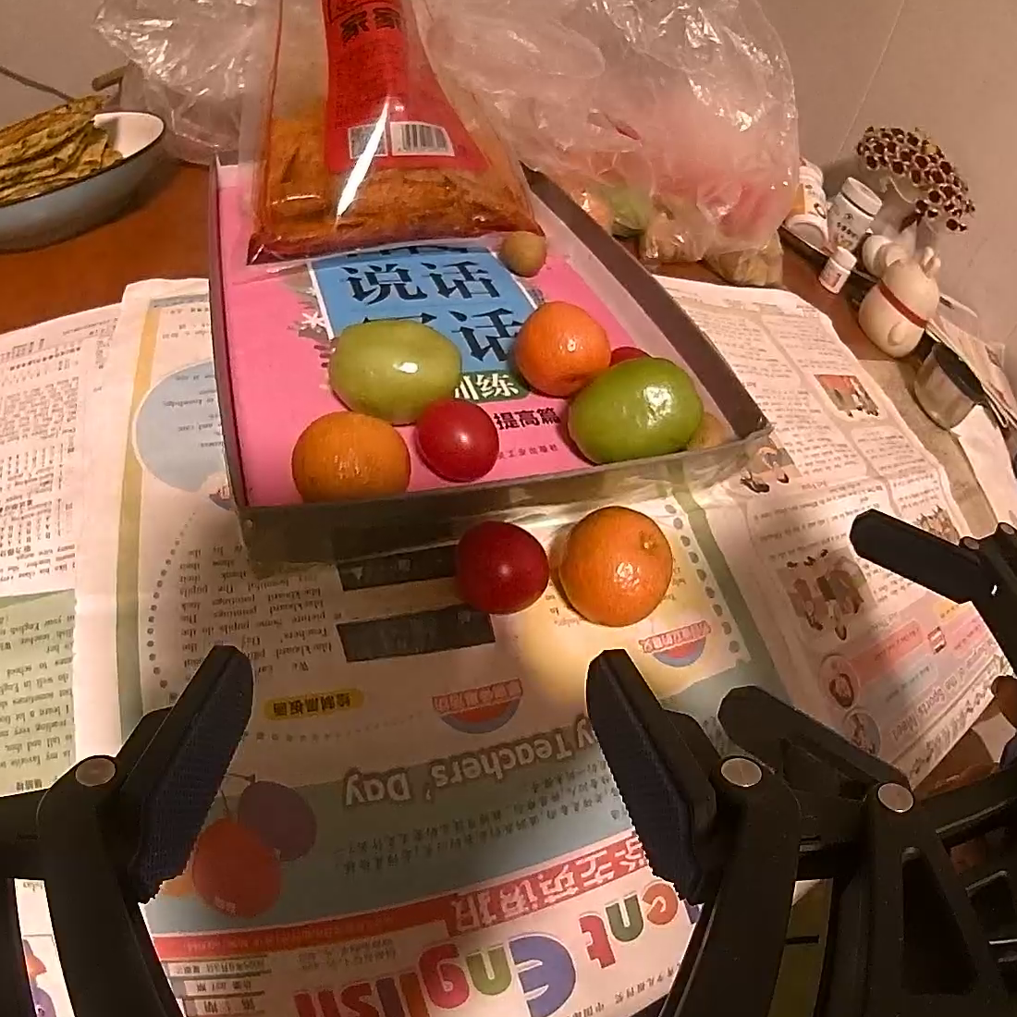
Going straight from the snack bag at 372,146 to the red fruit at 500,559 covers 233 mm.
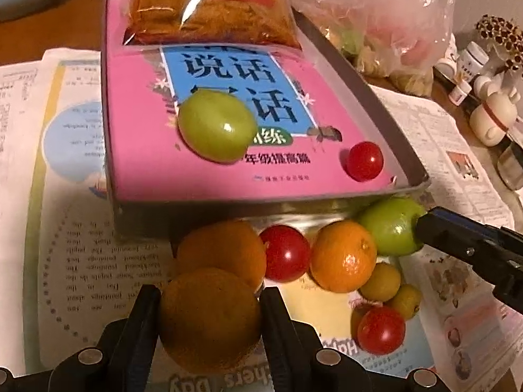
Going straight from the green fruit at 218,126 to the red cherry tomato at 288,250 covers 76 mm.
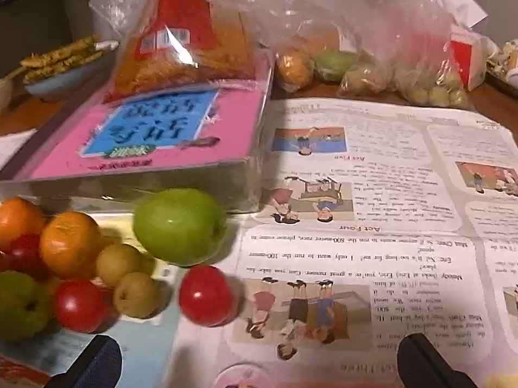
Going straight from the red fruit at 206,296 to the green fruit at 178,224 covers 41 mm.
